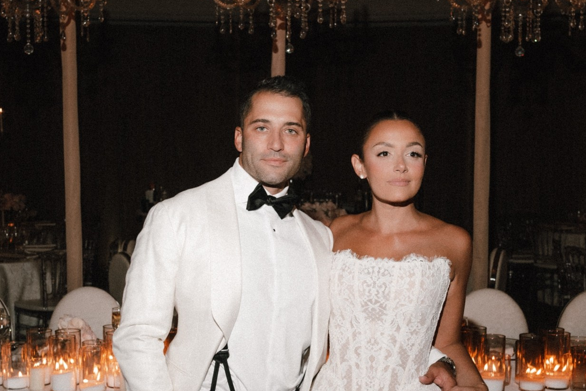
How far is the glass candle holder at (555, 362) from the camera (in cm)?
408.8
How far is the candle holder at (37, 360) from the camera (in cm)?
408.5
